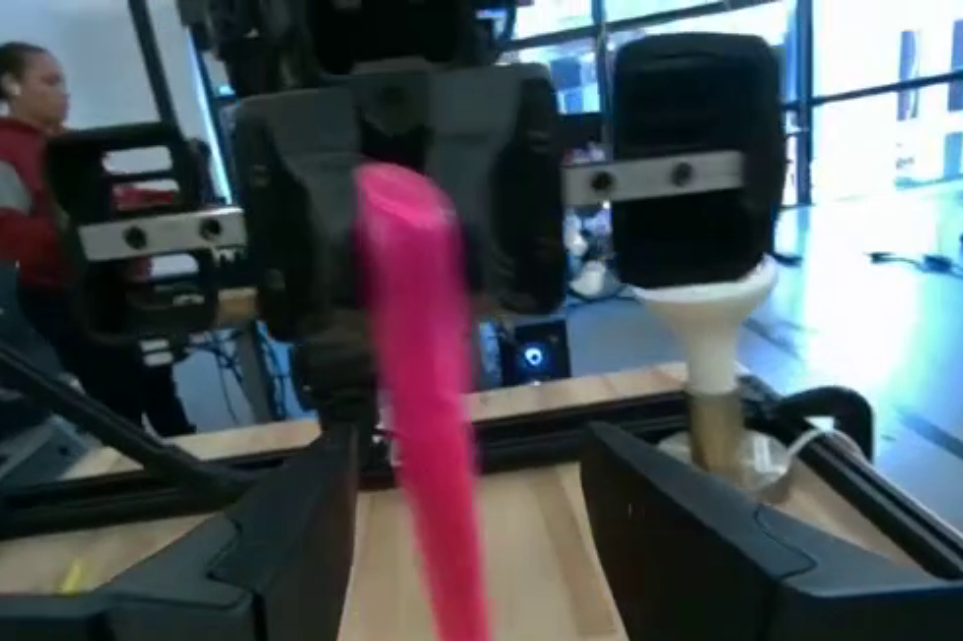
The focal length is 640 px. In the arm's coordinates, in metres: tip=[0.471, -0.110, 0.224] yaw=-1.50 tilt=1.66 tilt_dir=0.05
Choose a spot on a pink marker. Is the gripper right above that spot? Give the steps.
Pink marker: at (429, 433)
Spot straight below the gripper: below the image
Offset right in the image ~ -0.007 m
Offset up in the image ~ -0.024 m, after correcting for the viewing angle (in raw pixels, the point is above the landing spot)
Image right, in the arm's axes = (cos(yaw), sin(yaw)) = (cos(-1.50), sin(-1.50)) = (0.071, -0.997)
Image up, in the arm's axes = (-sin(yaw), cos(yaw)) = (0.997, 0.071)
Move = offset right * image right + offset up * image up = -0.007 * (0.071, -0.997) + (-0.024) * (0.997, 0.071) = (-0.024, 0.005) m
Goal = tip + move = (0.471, -0.110) + (-0.024, 0.005) = (0.447, -0.105) m
Distance to move = sqrt((-0.024)**2 + 0.005**2) = 0.025 m
Lined up (within 0.02 m)? 0.025 >= 0.02, so no
